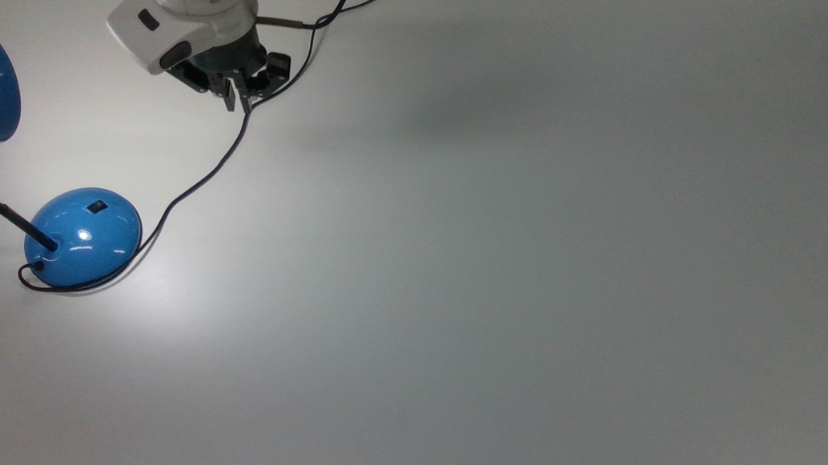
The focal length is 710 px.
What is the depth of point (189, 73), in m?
0.751
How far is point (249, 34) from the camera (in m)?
0.670
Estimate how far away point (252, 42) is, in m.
0.687
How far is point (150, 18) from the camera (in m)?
0.605
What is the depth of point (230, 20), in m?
0.617
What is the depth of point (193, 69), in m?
0.756
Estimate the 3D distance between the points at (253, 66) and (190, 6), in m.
0.145
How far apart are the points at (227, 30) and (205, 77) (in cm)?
15.9
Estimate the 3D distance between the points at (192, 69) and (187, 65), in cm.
0.7
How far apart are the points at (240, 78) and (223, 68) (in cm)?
5.3
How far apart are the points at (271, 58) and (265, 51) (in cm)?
0.9
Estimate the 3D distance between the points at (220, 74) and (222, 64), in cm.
7.0
